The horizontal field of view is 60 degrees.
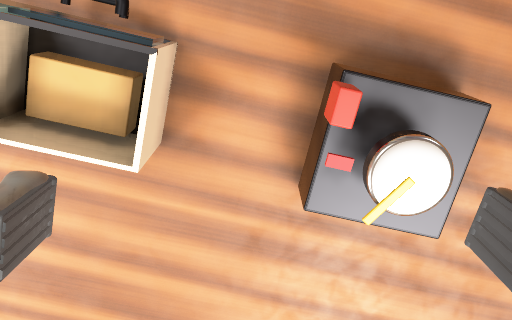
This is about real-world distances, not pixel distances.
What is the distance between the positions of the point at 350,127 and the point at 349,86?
0.032 m

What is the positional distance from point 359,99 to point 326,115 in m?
0.034

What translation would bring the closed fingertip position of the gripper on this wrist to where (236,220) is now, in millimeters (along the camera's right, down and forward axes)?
(-20, 36, 329)

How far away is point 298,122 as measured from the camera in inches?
17.33

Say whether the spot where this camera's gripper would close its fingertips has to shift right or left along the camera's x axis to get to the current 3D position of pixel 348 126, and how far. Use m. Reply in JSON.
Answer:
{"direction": "right", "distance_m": 0.070}

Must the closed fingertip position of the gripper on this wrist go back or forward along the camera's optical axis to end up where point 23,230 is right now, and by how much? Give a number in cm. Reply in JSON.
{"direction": "back", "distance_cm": 2.4}

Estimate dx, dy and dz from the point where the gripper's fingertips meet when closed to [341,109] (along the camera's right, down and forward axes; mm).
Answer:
(64, -66, 190)

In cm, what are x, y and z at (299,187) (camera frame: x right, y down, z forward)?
(4.4, 2.8, 44.8)

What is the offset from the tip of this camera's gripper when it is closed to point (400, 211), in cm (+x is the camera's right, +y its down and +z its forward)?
(11.5, 1.3, 21.0)

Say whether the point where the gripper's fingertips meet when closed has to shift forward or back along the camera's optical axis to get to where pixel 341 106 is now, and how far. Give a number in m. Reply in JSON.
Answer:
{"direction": "forward", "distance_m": 0.190}

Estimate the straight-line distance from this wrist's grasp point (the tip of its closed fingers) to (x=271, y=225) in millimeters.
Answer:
333

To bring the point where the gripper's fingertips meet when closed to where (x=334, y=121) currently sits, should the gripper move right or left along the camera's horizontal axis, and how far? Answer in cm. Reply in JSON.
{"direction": "right", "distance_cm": 6.0}

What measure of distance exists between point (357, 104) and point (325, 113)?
36mm

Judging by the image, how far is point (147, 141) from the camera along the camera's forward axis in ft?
1.224

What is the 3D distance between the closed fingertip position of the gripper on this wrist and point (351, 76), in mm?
255

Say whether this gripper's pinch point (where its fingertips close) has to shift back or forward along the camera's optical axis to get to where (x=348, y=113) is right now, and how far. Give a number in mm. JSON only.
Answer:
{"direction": "forward", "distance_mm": 191}

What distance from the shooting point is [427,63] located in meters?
0.422

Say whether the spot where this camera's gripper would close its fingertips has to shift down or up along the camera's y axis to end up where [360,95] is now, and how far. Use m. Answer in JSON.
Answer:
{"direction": "up", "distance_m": 0.076}

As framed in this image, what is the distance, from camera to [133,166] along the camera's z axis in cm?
36.0

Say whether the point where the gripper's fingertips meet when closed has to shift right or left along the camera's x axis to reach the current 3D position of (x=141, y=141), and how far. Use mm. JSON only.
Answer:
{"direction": "left", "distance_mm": 90}
